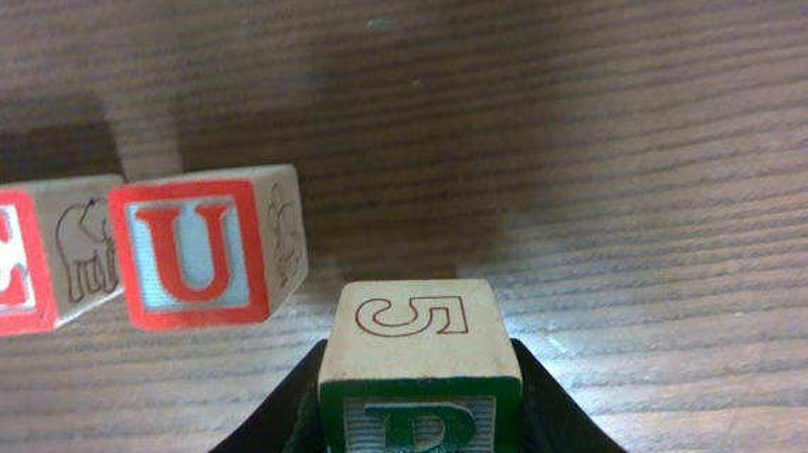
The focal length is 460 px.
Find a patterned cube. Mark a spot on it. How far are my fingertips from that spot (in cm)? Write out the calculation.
Where the fingertips would meet: at (406, 369), depth ≈ 9.5 cm
Patterned cube: at (34, 247), depth ≈ 9.3 cm
Ahead = object depth - fingertip depth = 9.3 - 9.5 = -0.2 cm
Right of the fingertips ≈ -7.6 cm
Down from the fingertips ≈ -2.5 cm
Straight-line distance = √(ahead² + right² + down²) = √((-0.2)² + (-7.6)² + (-2.5)²) = 8.0 cm
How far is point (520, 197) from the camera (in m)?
0.118
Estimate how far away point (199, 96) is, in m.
0.116
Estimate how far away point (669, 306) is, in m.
0.121
